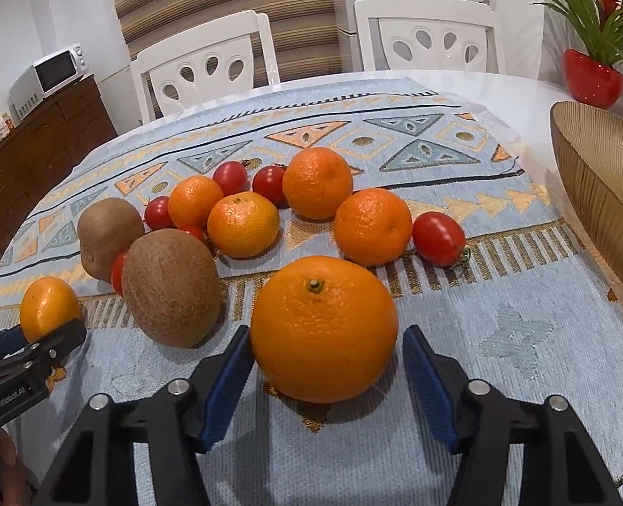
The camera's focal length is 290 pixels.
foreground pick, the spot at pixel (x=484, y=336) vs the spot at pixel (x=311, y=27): spot at pixel (x=484, y=336)
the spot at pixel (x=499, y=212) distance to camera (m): 0.165
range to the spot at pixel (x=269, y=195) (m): 0.195
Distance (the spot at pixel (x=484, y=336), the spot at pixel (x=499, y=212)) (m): 0.094
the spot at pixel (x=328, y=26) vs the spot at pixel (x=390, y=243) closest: spot at pixel (x=390, y=243)
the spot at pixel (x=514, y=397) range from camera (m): 0.093
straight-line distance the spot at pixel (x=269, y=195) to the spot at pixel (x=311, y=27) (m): 1.644
